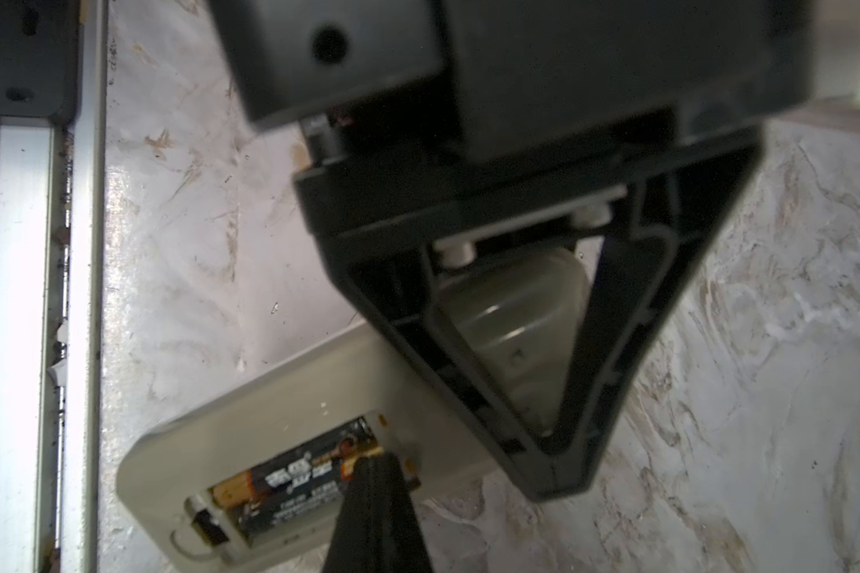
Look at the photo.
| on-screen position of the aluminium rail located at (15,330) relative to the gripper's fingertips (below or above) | above |
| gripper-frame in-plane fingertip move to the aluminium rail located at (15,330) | 0.161 metres to the left, then 0.022 metres down |
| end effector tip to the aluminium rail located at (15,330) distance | 0.182 metres |
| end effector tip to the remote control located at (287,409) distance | 0.025 metres |
